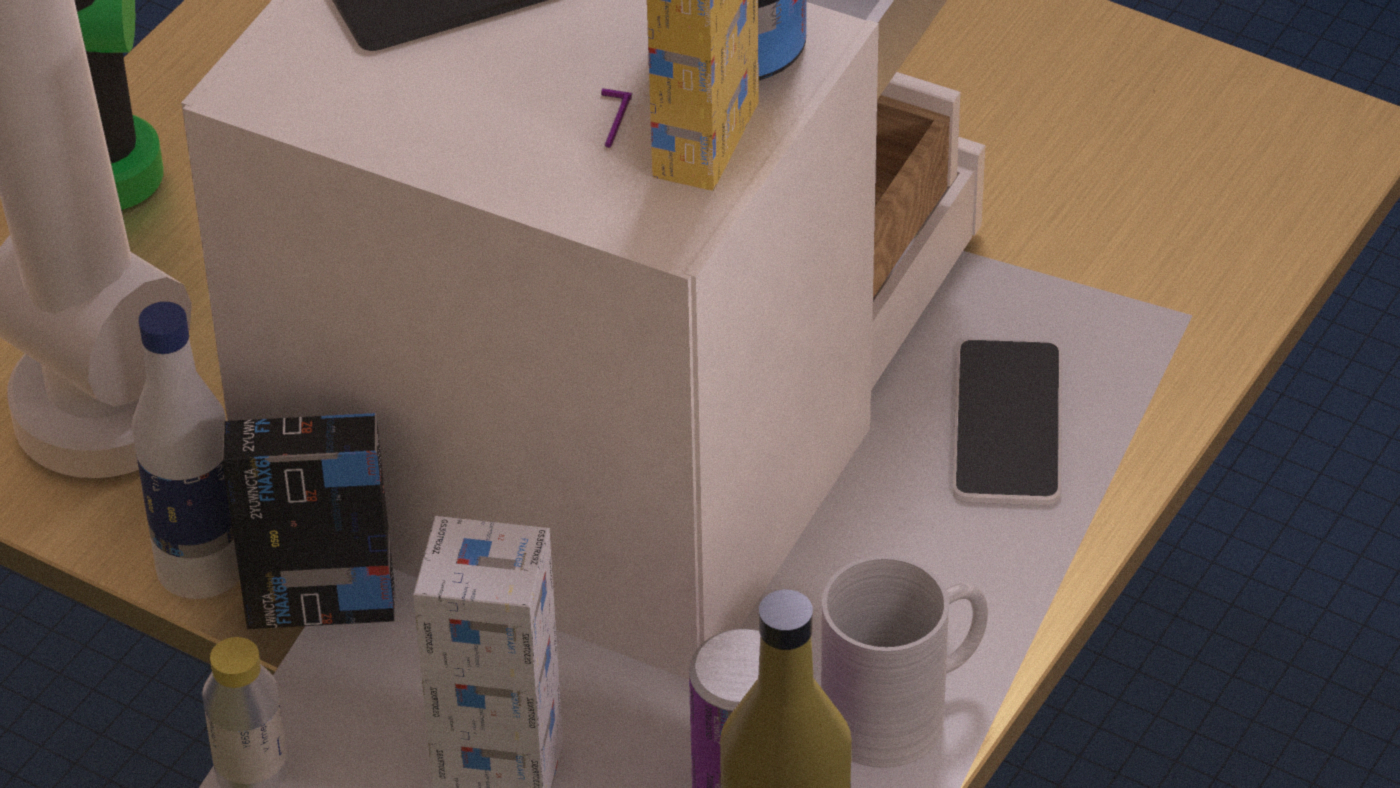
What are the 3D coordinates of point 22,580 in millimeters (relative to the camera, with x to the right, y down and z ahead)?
(-587, 162, 3473)

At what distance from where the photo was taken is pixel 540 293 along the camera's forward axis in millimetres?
2405

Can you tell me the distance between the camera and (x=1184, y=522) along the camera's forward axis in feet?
11.48

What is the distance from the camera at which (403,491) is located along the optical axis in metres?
2.60

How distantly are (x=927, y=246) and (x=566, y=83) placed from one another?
0.41 metres

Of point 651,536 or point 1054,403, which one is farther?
point 1054,403

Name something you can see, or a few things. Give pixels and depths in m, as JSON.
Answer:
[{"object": "box", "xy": [309, 520], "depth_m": 2.559}, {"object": "bottle", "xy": [244, 718], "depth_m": 2.477}]

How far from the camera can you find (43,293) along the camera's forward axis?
2640 mm

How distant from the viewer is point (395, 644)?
2621 mm

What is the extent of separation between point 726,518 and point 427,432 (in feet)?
0.65

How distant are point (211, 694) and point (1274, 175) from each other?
2.997 ft

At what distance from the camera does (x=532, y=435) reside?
2501 millimetres

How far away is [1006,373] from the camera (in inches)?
109.20

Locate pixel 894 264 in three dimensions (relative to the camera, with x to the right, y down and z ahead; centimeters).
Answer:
(13.2, -8.8, 272.3)

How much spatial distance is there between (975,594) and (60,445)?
0.64m

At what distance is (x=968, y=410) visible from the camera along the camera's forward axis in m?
2.75

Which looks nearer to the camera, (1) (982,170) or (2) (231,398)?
(2) (231,398)
